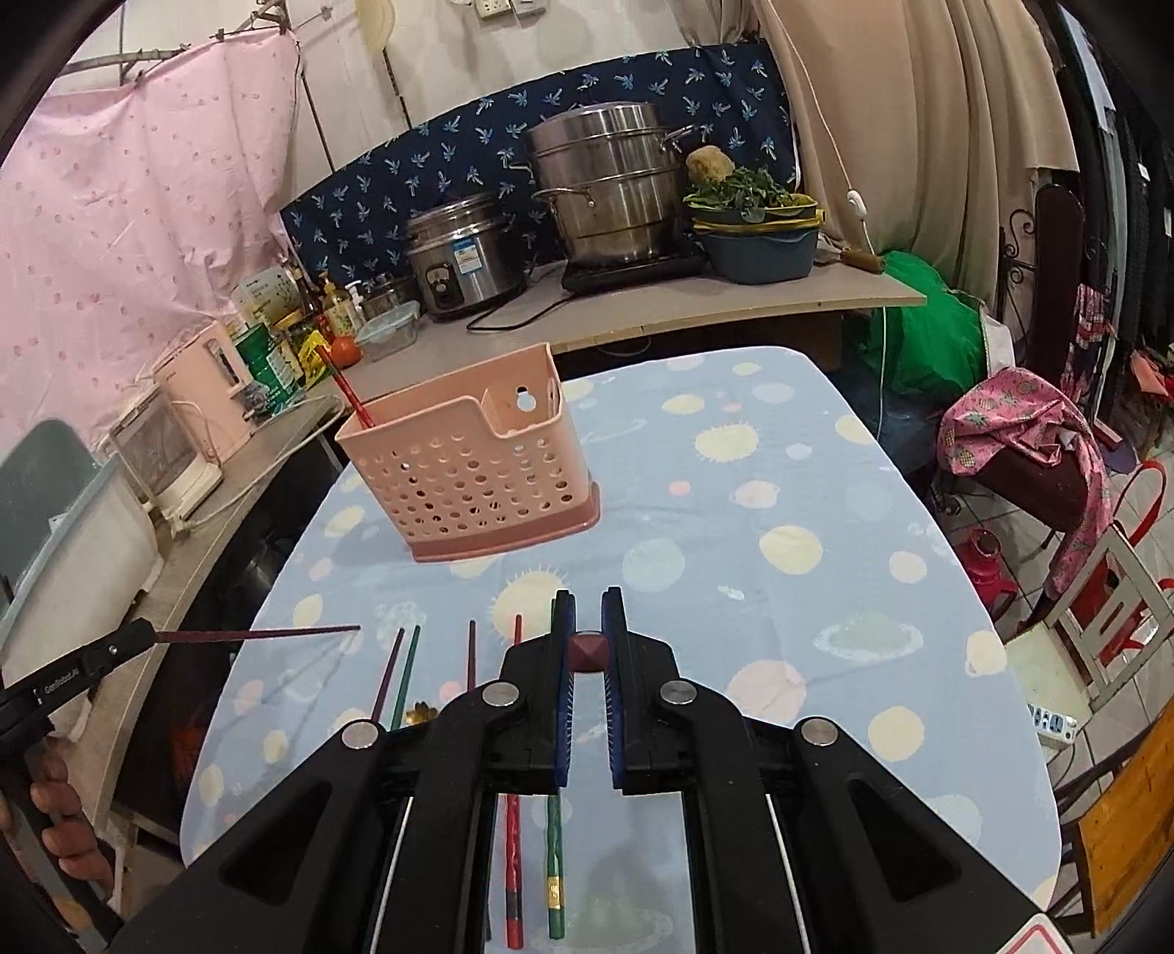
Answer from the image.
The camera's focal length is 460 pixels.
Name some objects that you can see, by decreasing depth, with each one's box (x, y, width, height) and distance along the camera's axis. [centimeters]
1. clear plastic container: [355, 301, 65, 59], 85.2 cm
2. silver rice cooker: [407, 192, 118, 128], 83.8 cm
3. green can: [233, 324, 66, 89], 76.8 cm
4. green plastic bag: [861, 252, 125, 155], 66.4 cm
5. stainless steel steamer pot: [525, 102, 166, 164], 65.8 cm
6. blue plastic basin: [697, 227, 122, 58], 63.7 cm
7. pink plastic basket: [338, 344, 262, 218], 33.5 cm

